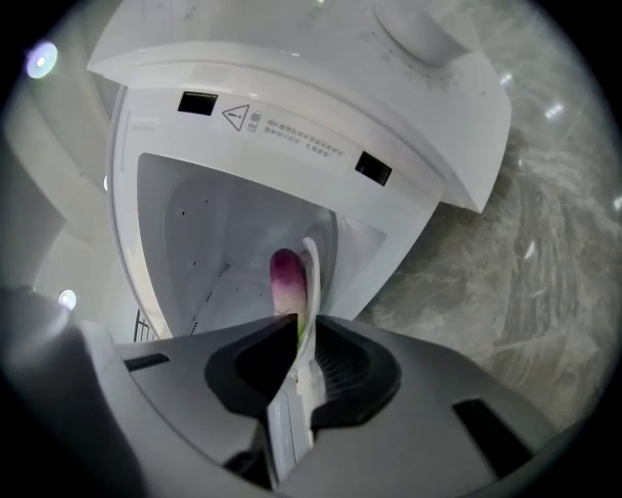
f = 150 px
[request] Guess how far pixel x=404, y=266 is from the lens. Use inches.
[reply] Around 5.1 inches.
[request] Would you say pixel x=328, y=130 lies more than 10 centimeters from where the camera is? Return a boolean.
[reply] False
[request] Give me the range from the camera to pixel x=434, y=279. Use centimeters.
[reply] Around 9.8 centimeters.
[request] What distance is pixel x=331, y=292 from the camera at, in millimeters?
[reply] Around 160 millimeters.
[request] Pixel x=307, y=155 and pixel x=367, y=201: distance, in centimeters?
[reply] Around 4.6 centimeters.
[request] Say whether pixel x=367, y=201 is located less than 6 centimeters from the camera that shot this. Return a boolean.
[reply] False
